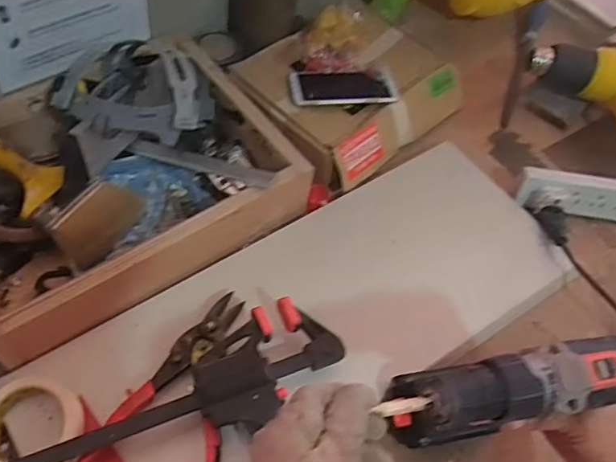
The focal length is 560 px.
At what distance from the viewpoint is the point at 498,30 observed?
39.26 inches

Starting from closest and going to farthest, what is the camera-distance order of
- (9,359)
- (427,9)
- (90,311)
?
(9,359), (90,311), (427,9)

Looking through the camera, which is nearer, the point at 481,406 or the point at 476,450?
the point at 481,406

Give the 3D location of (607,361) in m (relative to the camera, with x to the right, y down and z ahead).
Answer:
(0.218, 0.098, 0.425)

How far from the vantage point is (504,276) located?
77.6 cm

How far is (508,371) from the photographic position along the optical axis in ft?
1.330

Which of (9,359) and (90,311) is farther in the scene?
(90,311)

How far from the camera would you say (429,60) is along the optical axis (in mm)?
865

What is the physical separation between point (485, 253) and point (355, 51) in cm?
33.6

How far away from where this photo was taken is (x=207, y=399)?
532mm

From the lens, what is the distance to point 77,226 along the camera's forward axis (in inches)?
23.34

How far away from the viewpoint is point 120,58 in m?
0.721

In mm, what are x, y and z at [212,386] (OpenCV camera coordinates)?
(-96, 157, 537)

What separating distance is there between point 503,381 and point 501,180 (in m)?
0.483

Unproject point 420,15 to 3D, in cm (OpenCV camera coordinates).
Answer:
(18.6, -36.0, 101.0)

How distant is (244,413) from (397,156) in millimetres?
462

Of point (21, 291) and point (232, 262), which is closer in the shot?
point (21, 291)

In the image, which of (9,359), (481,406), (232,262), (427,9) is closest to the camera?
(481,406)

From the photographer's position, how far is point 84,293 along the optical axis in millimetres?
573

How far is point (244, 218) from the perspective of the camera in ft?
2.101

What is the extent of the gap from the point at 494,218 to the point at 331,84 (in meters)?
0.285

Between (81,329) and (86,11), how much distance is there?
1.264 feet

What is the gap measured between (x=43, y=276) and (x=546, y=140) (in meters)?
0.740
